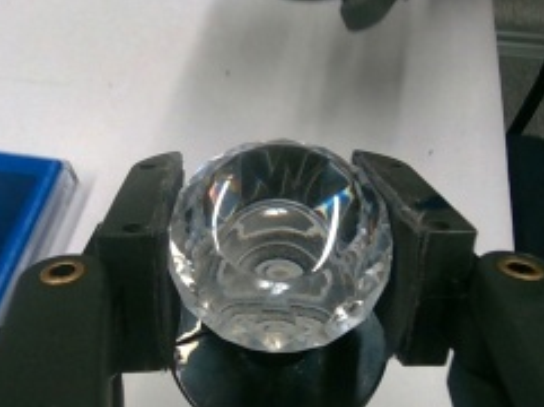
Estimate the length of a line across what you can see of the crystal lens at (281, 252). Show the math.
Physical size ≈ 4.3 cm
Opposite edges: (281, 141), (281, 351)
Size in the image = 351 − 141 = 210 px
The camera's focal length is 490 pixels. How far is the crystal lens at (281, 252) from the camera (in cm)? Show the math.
Depth = focal length × physical size / size in the image = 490 × 4.3 / 210 = 10.0 cm
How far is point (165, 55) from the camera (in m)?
0.25
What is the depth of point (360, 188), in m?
0.10
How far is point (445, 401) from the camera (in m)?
0.17
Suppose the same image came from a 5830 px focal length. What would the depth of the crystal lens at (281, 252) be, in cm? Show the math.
Depth = focal length × physical size / size in the image = 5830 × 4.3 / 210 = 119.4 cm
